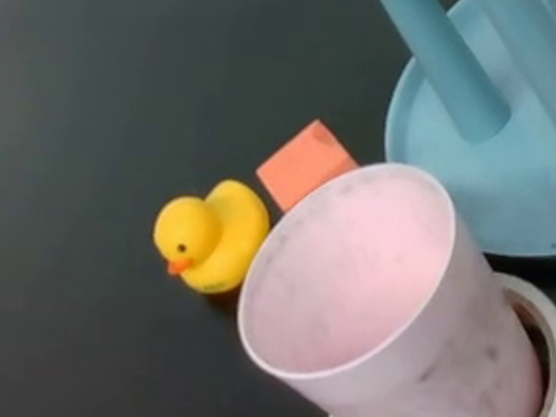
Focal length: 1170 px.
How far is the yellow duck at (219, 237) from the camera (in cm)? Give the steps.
Physical size ≈ 4.5 cm
Edge pixels: (164, 258), (267, 220)
Size in pixels = sqrt((267 - 164)^2 + (258 - 220)^2) = 110 px
Distance from the camera = focal length * physical size / size in pixels = 1170 * 4.5 / 110 = 47.9 cm
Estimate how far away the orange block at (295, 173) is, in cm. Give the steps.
Physical size ≈ 3.4 cm
Edge pixels: (269, 192), (338, 142)
Size in pixels = sqrt((338 - 269)^2 + (192 - 142)^2) = 85 px
Distance from the camera = focal length * physical size / size in pixels = 1170 * 3.4 / 85 = 46.8 cm
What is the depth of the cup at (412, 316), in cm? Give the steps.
Physical size ≈ 9.9 cm
Edge pixels: (278, 226), (540, 403)
Size in pixels = sqrt((540 - 278)^2 + (403 - 226)^2) = 316 px
Distance from the camera = focal length * physical size / size in pixels = 1170 * 9.9 / 316 = 36.7 cm
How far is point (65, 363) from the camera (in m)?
0.535
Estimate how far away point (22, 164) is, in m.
0.687
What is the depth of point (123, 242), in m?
0.576
